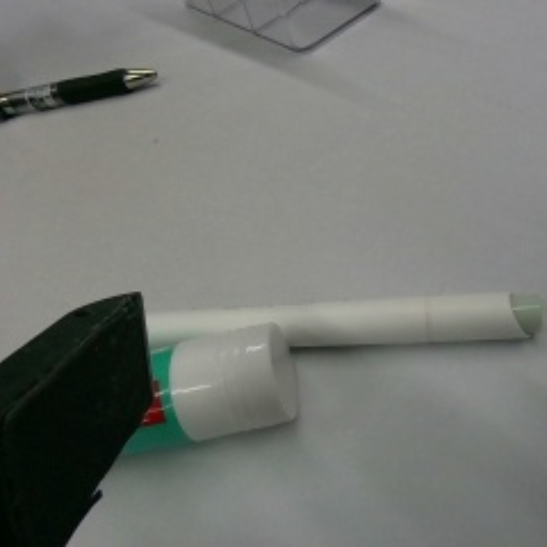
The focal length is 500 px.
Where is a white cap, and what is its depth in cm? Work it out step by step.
Location: (231, 368)
Endpoints: (222, 333), (243, 428)
Apparent span = √((243 − 222)² + (428 − 333)²) = 97 px
True span ≈ 2.4 cm
Distance = focal length × true span / apparent span = 500 × 2.4 / 97 = 12.4 cm
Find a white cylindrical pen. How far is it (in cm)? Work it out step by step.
Location: (491, 315)
Endpoints: (343, 302), (345, 345)
Apparent span = √((345 − 343)² + (345 − 302)²) = 43 px
True span ≈ 1.2 cm
Distance = focal length × true span / apparent span = 500 × 1.2 / 43 = 14.0 cm
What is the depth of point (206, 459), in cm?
13.1
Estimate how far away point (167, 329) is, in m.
0.15
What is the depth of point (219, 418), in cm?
11.9
